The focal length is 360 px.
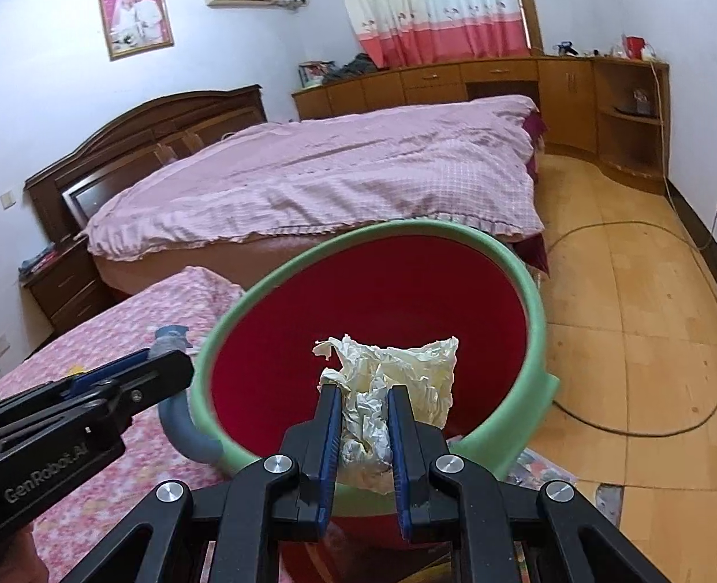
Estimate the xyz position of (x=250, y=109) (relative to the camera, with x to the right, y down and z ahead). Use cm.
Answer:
(-91.0, -152.5, 261.7)

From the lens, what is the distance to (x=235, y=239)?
2.780ft

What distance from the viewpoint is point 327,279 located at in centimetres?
33.0

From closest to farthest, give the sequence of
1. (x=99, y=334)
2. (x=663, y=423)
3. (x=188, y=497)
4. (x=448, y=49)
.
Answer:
(x=188, y=497), (x=99, y=334), (x=663, y=423), (x=448, y=49)

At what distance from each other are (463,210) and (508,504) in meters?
0.568

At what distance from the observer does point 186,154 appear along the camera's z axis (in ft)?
6.929

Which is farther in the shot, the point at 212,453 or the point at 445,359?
the point at 212,453

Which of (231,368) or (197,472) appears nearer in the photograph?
(197,472)

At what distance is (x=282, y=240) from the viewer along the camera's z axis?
30.51 inches

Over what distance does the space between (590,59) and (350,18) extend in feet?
6.899

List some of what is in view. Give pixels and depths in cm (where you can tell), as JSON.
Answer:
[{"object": "bin", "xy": [534, 312], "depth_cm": 19.3}, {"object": "crumpled cream paper wad", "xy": [404, 377]}, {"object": "tube", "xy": [184, 431], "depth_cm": 14.2}]

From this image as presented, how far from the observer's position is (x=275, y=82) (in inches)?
114.70

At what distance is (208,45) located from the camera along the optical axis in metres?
2.200

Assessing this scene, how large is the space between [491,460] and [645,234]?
1.647m

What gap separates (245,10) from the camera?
2381mm

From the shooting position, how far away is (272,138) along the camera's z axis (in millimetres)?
2113

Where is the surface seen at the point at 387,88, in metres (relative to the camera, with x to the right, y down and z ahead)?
(0.234, -1.745, 2.701)
